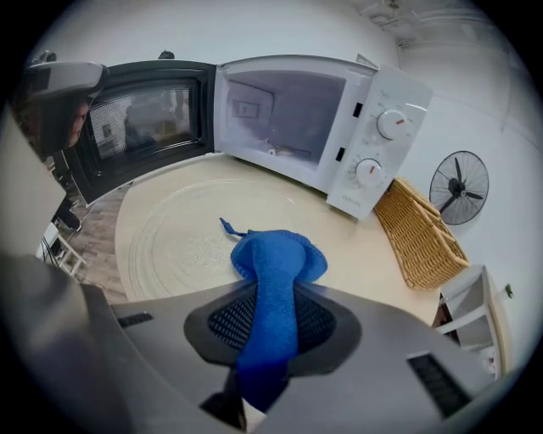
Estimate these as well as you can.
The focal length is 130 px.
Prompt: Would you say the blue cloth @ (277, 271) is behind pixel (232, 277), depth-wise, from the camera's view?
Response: nope

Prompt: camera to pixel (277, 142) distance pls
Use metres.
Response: 0.422 metres

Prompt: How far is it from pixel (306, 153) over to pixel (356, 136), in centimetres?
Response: 24.9 centimetres

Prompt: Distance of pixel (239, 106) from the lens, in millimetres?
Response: 325 millimetres

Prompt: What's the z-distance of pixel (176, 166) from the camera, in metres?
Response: 0.270 metres

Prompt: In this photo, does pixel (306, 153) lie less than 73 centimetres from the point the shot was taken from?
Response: yep

